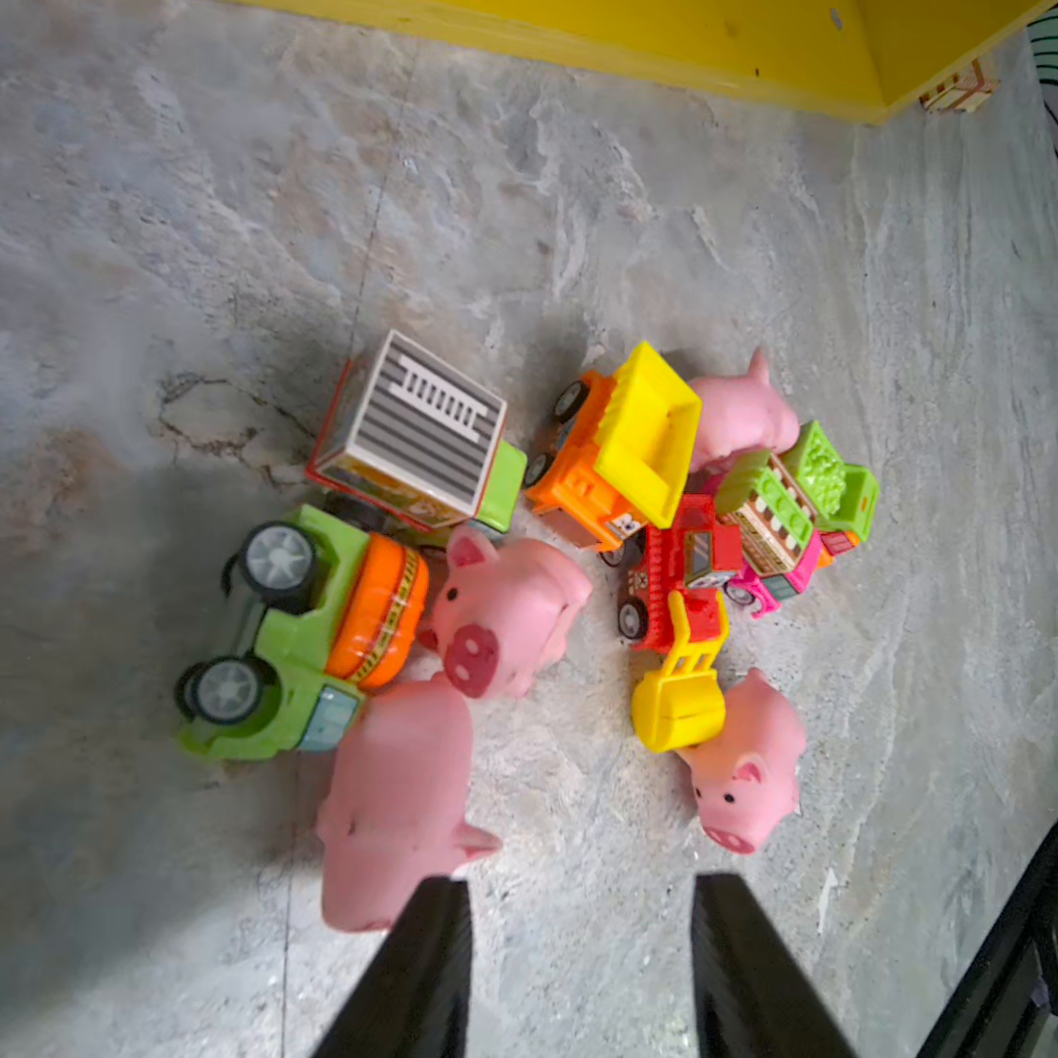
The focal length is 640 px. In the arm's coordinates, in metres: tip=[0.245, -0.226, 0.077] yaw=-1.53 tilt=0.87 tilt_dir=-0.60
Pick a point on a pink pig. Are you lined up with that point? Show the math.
Pink pig: pixel (398, 835)
Going straight down, the gripper lands at: (453, 843)
Gap right in the image ≈ -0.012 m
Gap up in the image ≈ 0.002 m
Image right, in the arm's axes = (cos(yaw), sin(yaw)) = (cos(-1.53), sin(-1.53)) = (0.041, -0.999)
Image up, in the arm's axes = (-sin(yaw), cos(yaw)) = (0.999, 0.041)
Move = gap right · image right + gap up · image up = -0.012 · (0.041, -0.999) + 0.002 · (0.999, 0.041) = (0.002, 0.012) m
New position = tip + move = (0.245, -0.226) + (0.002, 0.012) = (0.247, -0.214) m
Distance to move = √(0.002² + 0.012²) = 0.012 m
Lined up (within 0.02 m)? 0.012 < 0.02, so yes
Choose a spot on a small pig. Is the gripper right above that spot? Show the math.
Small pig: pixel (742, 767)
Going straight down, the gripper lands at: (453, 843)
Gap right in the image ≈ 0.088 m
Gap up in the image ≈ 0.006 m
Image right, in the arm's axes = (cos(yaw), sin(yaw)) = (cos(-1.53), sin(-1.53)) = (0.041, -0.999)
Image up, in the arm's axes = (-sin(yaw), cos(yaw)) = (0.999, 0.041)
Move = gap right · image right + gap up · image up = 0.088 · (0.041, -0.999) + 0.006 · (0.999, 0.041) = (0.010, -0.088) m
New position = tip + move = (0.245, -0.226) + (0.010, -0.088) = (0.255, -0.314) m
Distance to move = √(0.010² + (-0.088)²) = 0.089 m
Lined up (within 0.02 m)? 0.089 ≥ 0.02, so no
